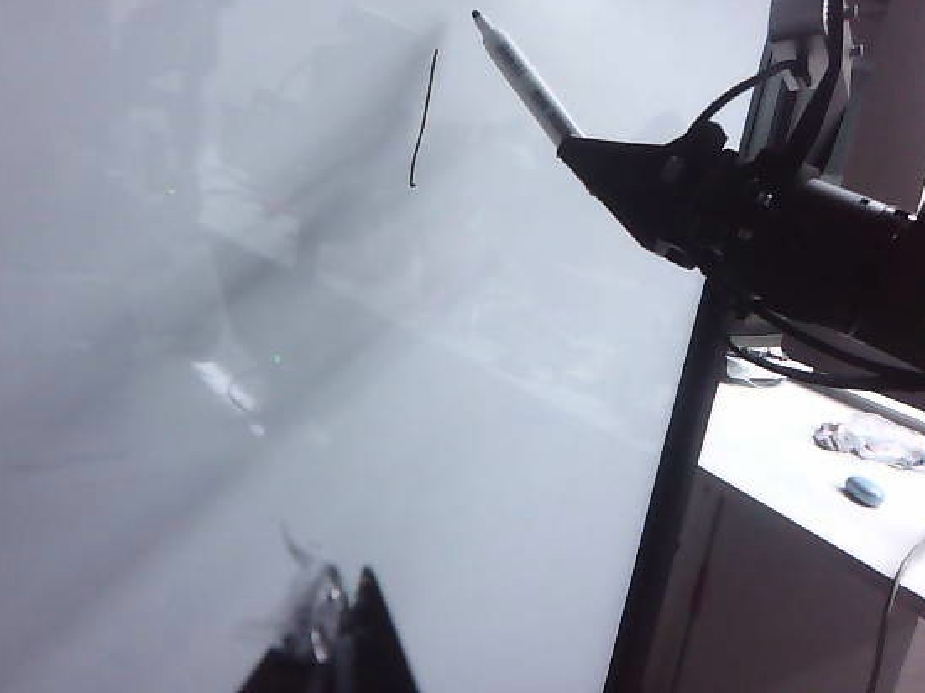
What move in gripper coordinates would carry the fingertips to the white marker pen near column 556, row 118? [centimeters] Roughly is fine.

Right: 8 cm / down: 4 cm / forward: 34 cm

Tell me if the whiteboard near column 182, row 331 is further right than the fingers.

No

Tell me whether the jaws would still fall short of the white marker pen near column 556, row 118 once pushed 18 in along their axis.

No

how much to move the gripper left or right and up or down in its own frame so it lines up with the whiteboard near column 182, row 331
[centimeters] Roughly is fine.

Left: 12 cm / down: 14 cm

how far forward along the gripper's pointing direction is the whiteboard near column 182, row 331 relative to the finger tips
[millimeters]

Roughly 281 mm

